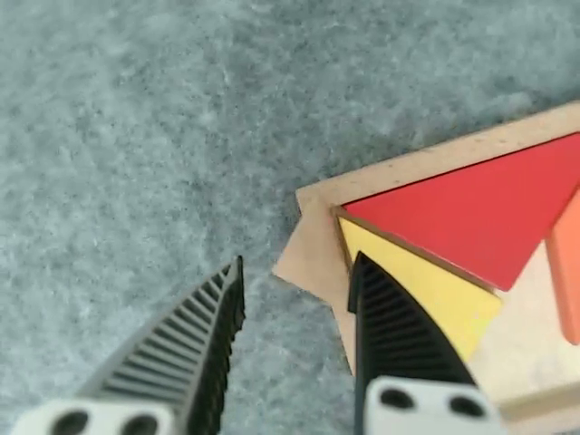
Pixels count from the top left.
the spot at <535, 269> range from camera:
14.0cm
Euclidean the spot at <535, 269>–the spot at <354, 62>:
9.2cm
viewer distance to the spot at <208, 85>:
13.4cm
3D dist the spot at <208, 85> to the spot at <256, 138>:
2.3cm
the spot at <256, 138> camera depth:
13.7cm
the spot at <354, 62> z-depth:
13.0cm
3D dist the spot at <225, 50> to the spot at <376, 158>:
6.0cm
